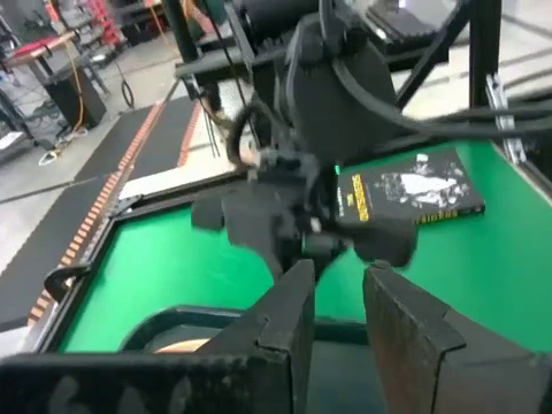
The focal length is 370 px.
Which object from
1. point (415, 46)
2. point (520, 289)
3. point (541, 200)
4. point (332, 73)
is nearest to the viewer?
point (332, 73)

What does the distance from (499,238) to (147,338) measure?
51.6 cm

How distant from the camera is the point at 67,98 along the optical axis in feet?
15.490

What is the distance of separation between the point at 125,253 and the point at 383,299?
726 millimetres

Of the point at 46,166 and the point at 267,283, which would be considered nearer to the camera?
the point at 267,283

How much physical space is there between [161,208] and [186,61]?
23.42 inches

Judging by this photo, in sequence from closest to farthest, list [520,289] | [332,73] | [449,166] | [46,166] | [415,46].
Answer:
1. [332,73]
2. [520,289]
3. [449,166]
4. [415,46]
5. [46,166]

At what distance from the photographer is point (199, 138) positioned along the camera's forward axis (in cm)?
358.0

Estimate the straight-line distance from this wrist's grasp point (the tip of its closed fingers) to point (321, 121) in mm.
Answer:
134

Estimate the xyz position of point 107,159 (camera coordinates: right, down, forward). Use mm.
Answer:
(-1667, -474, 3836)

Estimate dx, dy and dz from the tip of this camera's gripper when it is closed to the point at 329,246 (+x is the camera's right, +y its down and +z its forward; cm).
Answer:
(2.3, 1.0, 17.5)

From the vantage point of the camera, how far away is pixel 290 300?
0.256ft

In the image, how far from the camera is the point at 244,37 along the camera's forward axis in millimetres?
271

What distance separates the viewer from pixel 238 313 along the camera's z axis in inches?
19.63

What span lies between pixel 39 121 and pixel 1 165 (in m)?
0.941

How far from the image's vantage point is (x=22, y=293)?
241.7 cm

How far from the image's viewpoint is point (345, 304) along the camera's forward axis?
0.486 meters

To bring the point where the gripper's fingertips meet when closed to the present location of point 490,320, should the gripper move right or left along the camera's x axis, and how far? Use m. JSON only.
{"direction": "right", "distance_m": 0.230}

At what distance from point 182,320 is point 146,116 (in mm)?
4427

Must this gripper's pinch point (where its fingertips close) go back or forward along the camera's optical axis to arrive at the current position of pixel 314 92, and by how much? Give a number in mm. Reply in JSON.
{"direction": "forward", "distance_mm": 108}

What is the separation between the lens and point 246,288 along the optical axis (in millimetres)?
568

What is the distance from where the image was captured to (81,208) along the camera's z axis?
312.4 cm

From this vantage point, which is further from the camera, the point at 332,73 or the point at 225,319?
the point at 225,319

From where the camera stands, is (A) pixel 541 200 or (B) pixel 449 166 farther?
(B) pixel 449 166

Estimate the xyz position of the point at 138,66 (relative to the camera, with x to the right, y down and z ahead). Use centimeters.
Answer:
(-207.3, -213.9, 582.4)

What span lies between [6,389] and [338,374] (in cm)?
41.0

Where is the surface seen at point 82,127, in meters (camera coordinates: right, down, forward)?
(-2.417, -1.001, 4.850)
